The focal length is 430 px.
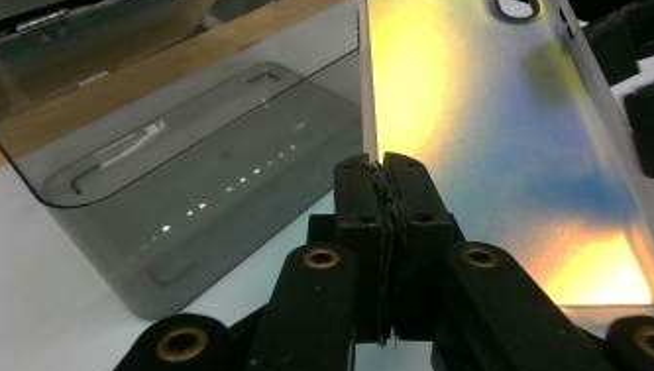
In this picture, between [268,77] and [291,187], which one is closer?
[291,187]

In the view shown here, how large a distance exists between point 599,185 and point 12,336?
28.2cm

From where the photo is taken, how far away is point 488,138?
0.361 feet

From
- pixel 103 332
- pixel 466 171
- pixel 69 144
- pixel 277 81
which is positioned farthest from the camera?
pixel 277 81

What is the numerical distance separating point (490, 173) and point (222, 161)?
0.134 m

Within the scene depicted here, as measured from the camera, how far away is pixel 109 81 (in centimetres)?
32.0

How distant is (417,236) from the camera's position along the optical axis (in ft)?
0.242

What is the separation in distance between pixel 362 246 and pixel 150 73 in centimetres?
32.1

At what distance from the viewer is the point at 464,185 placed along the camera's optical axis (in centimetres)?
10.4

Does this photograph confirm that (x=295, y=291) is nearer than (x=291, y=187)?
Yes

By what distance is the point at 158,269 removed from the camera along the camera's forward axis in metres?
0.209

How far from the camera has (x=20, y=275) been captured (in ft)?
0.850

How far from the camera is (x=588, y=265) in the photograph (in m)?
0.091

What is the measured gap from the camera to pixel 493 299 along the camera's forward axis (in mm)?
59

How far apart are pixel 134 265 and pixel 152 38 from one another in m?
0.200

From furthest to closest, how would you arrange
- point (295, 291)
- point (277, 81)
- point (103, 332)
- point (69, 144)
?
point (277, 81) > point (69, 144) > point (103, 332) > point (295, 291)

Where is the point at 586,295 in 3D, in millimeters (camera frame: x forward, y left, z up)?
(89, -55, -23)

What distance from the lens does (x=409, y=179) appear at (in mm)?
88

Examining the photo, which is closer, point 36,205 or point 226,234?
point 226,234

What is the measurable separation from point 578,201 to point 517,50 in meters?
0.054

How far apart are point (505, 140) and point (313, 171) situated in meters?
0.167

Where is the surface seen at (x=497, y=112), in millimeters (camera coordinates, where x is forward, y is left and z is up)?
(115, -47, 20)

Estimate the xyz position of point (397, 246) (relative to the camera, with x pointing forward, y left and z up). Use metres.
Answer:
(0.077, -0.013, -0.011)
